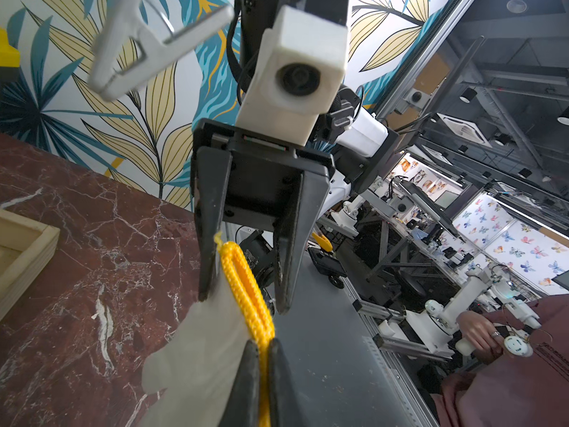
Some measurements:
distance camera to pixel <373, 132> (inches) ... 16.9
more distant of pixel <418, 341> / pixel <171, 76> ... pixel <418, 341>
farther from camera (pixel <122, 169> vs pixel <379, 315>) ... pixel <379, 315>
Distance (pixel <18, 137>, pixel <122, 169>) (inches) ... 8.8
